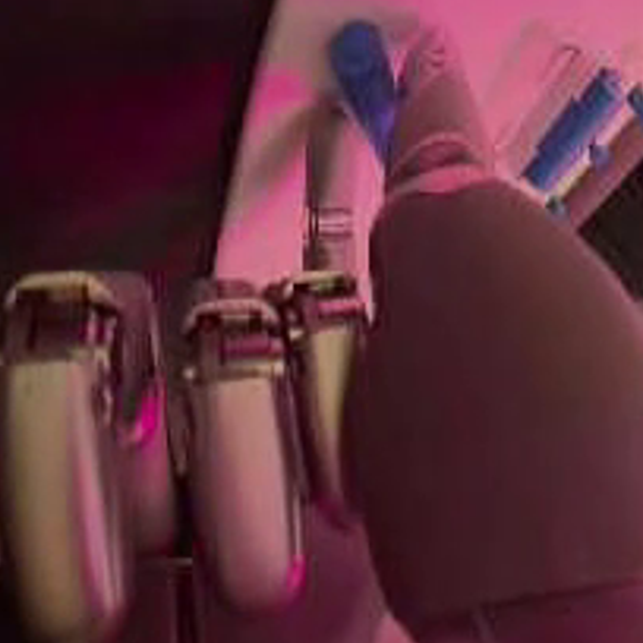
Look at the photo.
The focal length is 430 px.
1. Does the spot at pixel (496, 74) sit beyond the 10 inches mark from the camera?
no
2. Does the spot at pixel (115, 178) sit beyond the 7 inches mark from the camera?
no
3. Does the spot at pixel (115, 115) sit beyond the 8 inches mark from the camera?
no
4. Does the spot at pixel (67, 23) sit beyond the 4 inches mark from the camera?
no
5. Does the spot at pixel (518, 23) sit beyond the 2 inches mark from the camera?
yes
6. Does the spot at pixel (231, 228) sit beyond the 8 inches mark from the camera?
no
